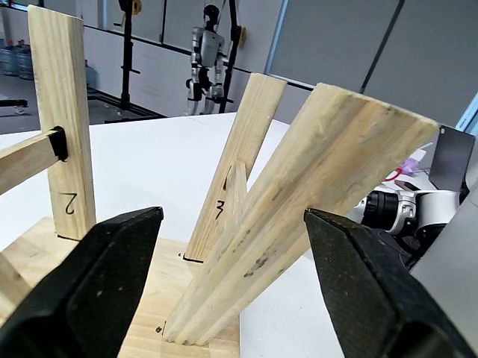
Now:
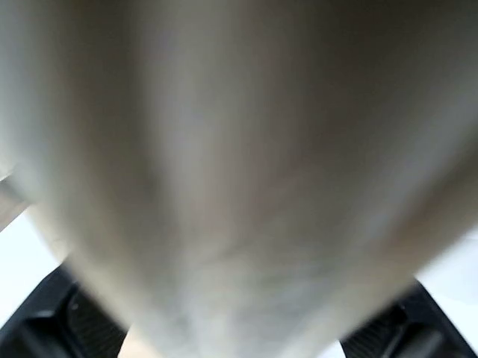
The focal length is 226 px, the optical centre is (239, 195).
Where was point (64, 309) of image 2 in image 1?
on the gripper
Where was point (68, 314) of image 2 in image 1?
on the gripper
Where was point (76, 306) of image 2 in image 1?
on the gripper
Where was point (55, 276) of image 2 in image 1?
on the gripper
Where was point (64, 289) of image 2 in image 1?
on the gripper
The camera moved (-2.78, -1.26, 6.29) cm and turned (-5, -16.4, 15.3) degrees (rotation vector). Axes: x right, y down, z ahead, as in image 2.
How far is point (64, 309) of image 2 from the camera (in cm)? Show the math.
Match in image 1: it moves with the camera, so can't triangulate
Depth by eye: about 5.6 cm
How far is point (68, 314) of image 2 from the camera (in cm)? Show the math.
Match in image 1: it moves with the camera, so can't triangulate
Depth by eye: about 5.7 cm
